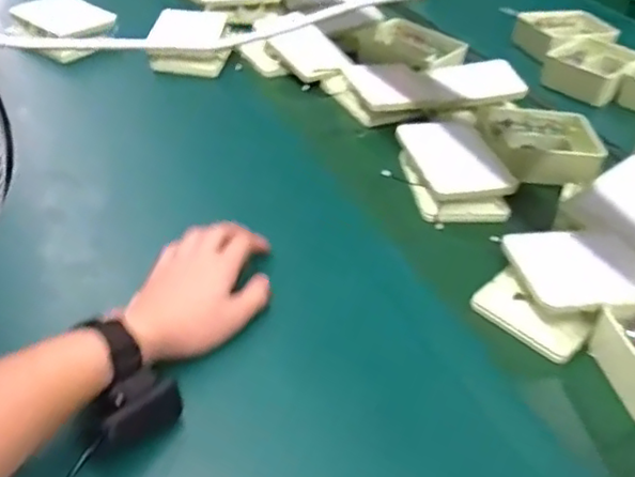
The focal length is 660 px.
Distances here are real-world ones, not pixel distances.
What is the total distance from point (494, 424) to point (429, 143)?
0.360 m

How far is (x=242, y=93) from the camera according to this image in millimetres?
949

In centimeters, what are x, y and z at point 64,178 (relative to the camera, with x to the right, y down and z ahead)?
(-26.4, -6.3, 69.4)

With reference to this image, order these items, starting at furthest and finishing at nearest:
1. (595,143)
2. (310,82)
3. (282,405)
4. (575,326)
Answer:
1. (310,82)
2. (595,143)
3. (575,326)
4. (282,405)

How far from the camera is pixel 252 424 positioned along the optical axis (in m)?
0.526

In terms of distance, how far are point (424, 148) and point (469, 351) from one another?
270mm

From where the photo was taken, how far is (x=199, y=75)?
0.951 meters

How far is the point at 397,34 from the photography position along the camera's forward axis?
3.449 feet

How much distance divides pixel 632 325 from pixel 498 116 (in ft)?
1.196

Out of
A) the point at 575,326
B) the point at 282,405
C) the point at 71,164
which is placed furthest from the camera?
the point at 71,164

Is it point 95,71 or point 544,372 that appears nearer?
point 544,372

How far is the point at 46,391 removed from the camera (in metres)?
0.411

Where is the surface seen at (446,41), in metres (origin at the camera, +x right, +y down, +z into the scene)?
(0.205, -0.314, 1.059)

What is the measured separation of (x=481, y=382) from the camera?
0.575m

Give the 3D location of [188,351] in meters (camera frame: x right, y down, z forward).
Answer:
(-0.102, 0.089, 0.525)

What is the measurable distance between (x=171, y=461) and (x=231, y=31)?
2.320 feet

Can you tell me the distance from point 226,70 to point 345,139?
221 mm

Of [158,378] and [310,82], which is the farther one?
[310,82]

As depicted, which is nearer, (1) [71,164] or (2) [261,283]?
(2) [261,283]

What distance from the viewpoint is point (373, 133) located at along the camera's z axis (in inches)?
34.58

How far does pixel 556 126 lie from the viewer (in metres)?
0.870

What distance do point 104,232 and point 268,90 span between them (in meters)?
0.374

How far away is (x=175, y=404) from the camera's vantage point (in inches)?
19.49
